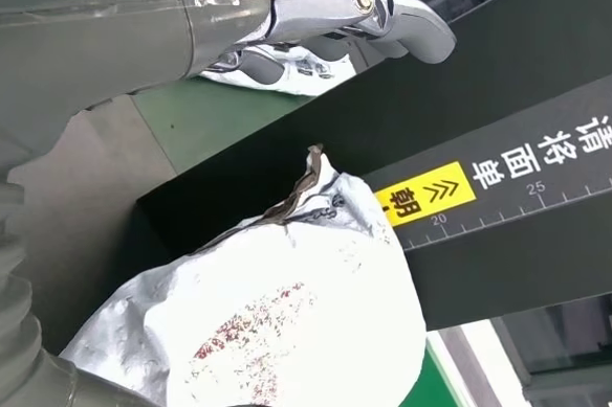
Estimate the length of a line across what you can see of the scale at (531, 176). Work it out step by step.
Actual span ≈ 4.1 cm
Edges: (506, 117), (543, 208)
Span in the image = sqrt((543 - 506)^2 + (208 - 117)^2) = 98 px
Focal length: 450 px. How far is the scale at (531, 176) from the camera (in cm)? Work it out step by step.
Depth = focal length * actual span / span in the image = 450 * 4.1 / 98 = 18.8 cm
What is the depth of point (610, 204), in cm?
17.3
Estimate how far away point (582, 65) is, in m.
0.162
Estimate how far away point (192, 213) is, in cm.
26.4
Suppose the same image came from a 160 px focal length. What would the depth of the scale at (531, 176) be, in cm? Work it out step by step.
Depth = focal length * actual span / span in the image = 160 * 4.1 / 98 = 6.7 cm
